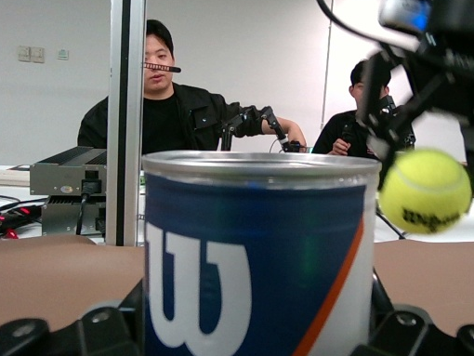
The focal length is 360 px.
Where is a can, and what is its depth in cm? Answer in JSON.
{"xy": [258, 280], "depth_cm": 8.7}
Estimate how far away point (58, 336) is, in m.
0.11
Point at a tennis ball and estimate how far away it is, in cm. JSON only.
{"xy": [426, 193], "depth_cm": 22.3}
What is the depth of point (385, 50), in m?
0.27
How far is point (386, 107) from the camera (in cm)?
28.6
